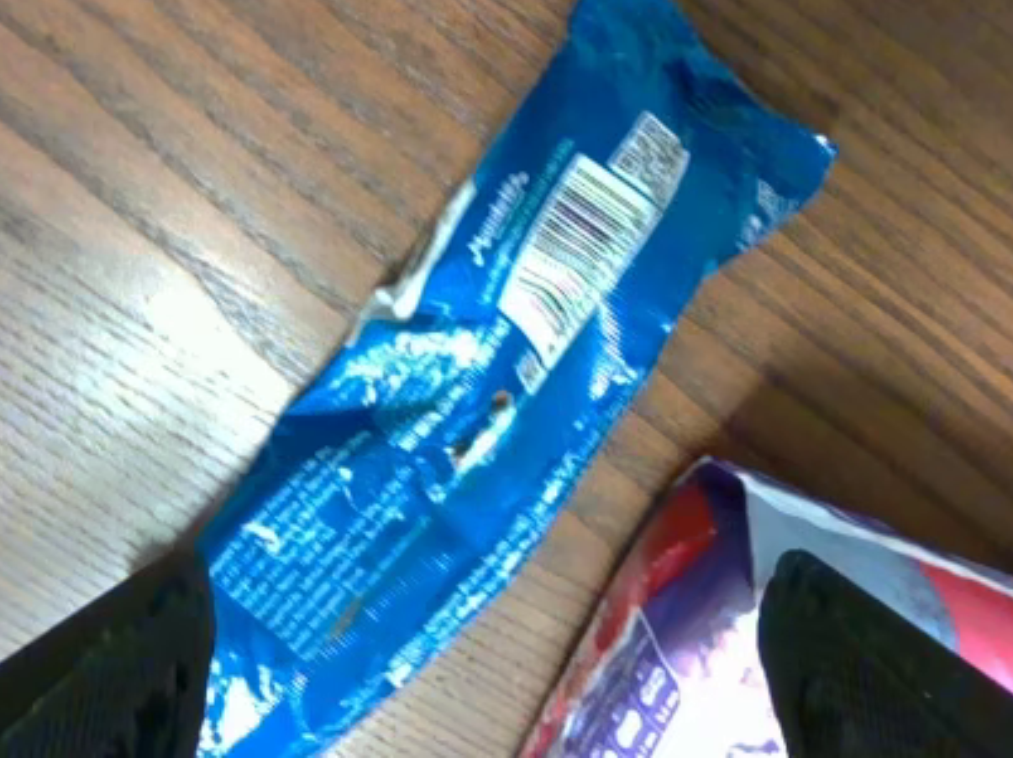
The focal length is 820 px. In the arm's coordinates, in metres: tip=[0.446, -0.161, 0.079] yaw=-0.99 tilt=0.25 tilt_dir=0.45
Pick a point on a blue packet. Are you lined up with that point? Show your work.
Blue packet: pixel (379, 527)
Spot straight below the gripper: (467, 408)
Offset right in the image ≈ -0.018 m
Offset up in the image ≈ -0.025 m
Image right, in the arm's axes = (cos(yaw), sin(yaw)) = (cos(-0.99), sin(-0.99)) = (0.549, -0.836)
Image up, in the arm's axes = (-sin(yaw), cos(yaw)) = (0.836, 0.549)
Move = offset right * image right + offset up * image up = -0.018 * (0.549, -0.836) + (-0.025) * (0.836, 0.549) = (-0.031, 0.001) m
Target = tip + move = (0.446, -0.161) + (-0.031, 0.001) = (0.415, -0.160) m
Length of the move = sqrt((-0.031)^2 + 0.001^2) = 0.031 m
Lined up (within 0.02 m)? 0.031 >= 0.02, so no
